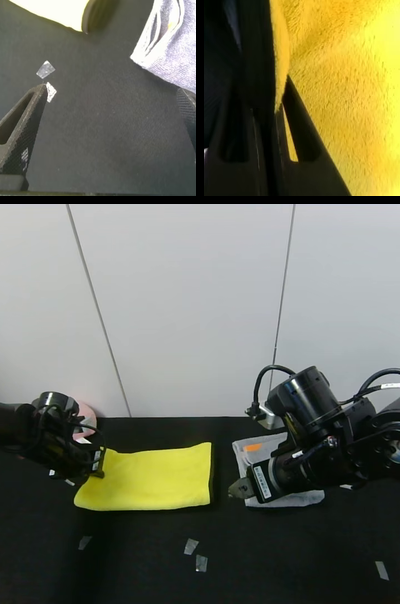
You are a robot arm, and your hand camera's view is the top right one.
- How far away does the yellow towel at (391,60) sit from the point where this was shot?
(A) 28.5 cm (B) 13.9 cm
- B
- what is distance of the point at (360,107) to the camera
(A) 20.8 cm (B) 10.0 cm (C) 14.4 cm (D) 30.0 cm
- C
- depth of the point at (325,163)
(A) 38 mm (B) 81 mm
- B
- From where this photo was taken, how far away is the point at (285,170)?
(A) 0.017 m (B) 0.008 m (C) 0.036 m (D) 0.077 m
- D
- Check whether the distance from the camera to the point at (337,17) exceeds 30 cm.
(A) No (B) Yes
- A
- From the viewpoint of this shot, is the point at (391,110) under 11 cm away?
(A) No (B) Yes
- A
